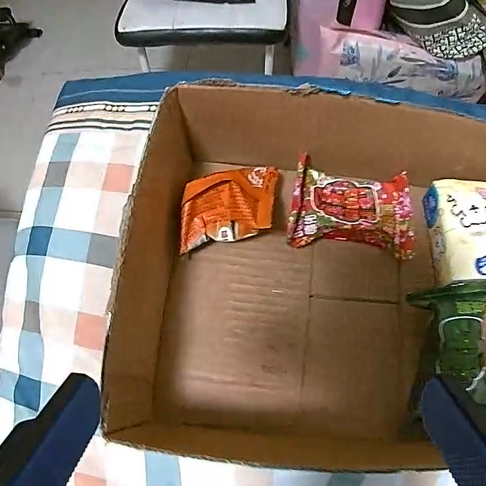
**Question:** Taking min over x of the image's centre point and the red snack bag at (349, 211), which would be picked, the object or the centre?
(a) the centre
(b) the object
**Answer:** a

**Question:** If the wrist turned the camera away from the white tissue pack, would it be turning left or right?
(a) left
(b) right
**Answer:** a

